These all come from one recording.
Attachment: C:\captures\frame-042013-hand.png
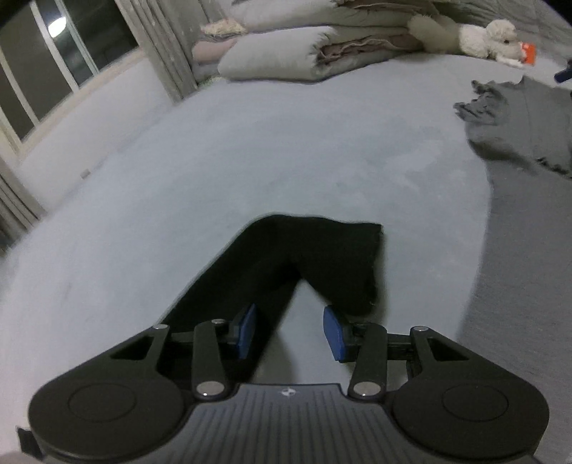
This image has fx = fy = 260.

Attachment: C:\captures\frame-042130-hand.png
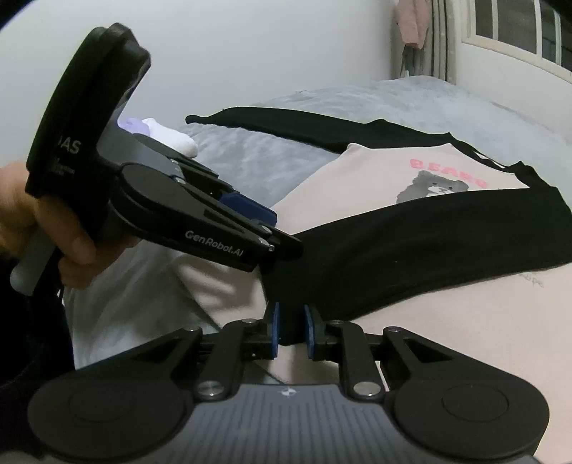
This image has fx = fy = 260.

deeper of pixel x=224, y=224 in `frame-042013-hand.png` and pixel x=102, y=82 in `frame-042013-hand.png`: Pixel x=102, y=82 in `frame-042013-hand.png`.
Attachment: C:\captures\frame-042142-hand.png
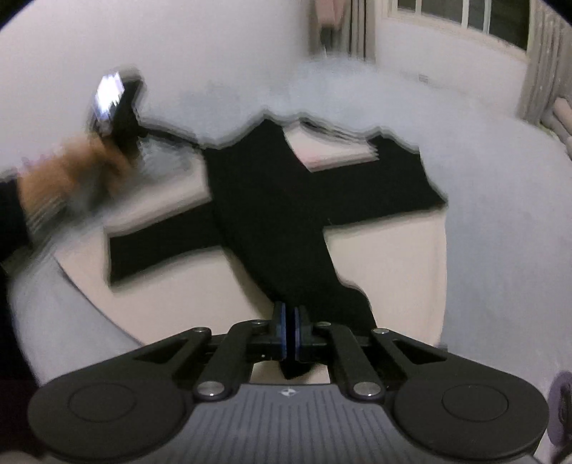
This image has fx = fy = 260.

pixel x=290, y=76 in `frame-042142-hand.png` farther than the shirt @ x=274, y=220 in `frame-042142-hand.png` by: 52.2cm.
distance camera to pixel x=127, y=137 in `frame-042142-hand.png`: 28.1cm.
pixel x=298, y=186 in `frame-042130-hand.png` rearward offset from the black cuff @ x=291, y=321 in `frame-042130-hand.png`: 13.7cm.
